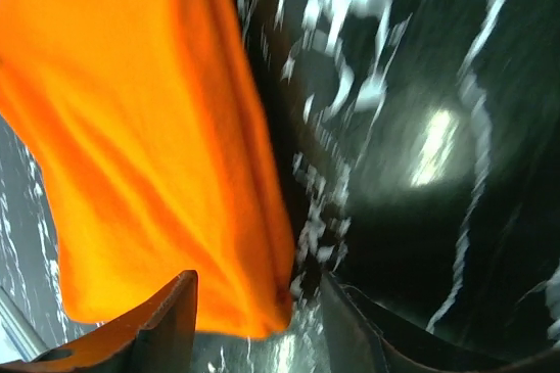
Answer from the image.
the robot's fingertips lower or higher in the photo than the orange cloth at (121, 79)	Lower
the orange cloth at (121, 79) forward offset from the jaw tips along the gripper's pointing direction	8.5cm
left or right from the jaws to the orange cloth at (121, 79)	Left
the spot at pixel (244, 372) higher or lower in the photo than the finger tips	Lower
